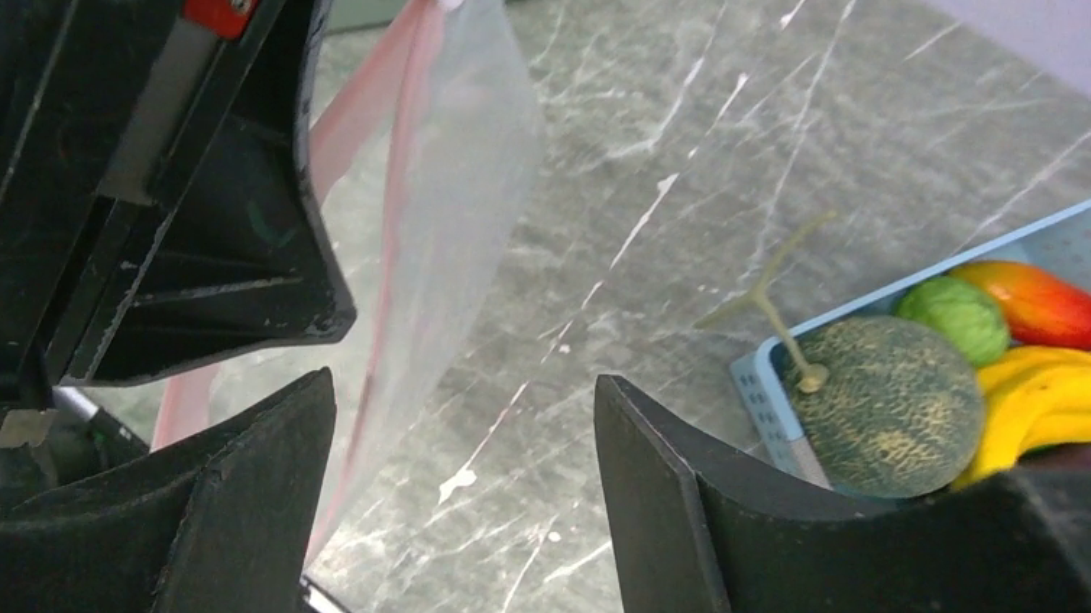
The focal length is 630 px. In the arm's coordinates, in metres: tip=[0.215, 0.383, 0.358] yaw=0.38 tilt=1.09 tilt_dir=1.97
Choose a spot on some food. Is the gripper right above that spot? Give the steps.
Food: at (948, 305)
Where the gripper would land: (502, 426)
Error right in the image ≈ 0.314 m
Error up in the image ≈ 0.081 m
Image right, in the arm's axes = (cos(yaw), sin(yaw)) = (cos(0.38), sin(0.38)) = (0.929, 0.371)
Image up, in the arm's axes = (-sin(yaw), cos(yaw)) = (-0.371, 0.929)
Move = error right * image right + error up * image up = 0.314 * (0.929, 0.371) + 0.081 * (-0.371, 0.929) = (0.262, 0.192) m
Goal = tip + move = (0.215, 0.383) + (0.262, 0.192) = (0.477, 0.575) m
Distance to move = sqrt(0.262^2 + 0.192^2) = 0.325 m
Lined up (within 0.02 m)? 0.325 >= 0.02, so no
